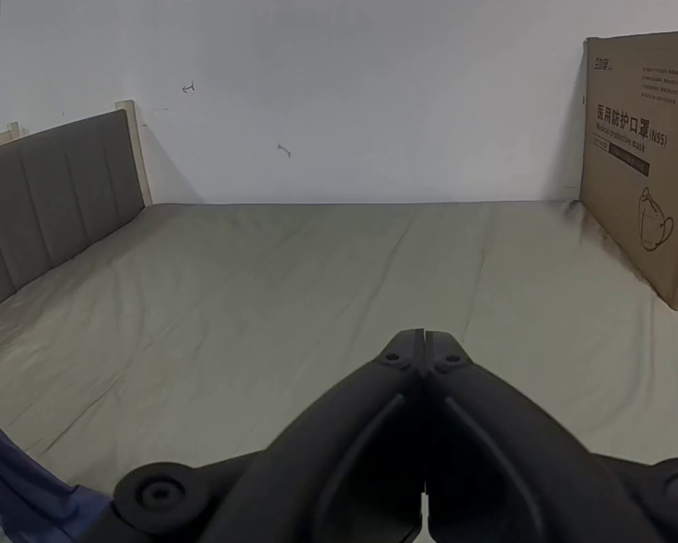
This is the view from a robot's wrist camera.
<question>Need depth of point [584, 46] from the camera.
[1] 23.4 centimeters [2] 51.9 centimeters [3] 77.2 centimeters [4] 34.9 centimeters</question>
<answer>3</answer>
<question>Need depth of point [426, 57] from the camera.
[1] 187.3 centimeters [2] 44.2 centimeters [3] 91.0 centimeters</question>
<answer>3</answer>
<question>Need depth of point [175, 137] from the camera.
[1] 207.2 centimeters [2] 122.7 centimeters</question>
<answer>2</answer>
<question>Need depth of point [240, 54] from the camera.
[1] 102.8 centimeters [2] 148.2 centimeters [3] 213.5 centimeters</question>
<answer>1</answer>
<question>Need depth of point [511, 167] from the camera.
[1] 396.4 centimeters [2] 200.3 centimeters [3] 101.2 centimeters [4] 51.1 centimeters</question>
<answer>3</answer>
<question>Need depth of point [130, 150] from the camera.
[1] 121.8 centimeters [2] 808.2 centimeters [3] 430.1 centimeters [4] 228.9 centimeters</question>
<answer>1</answer>
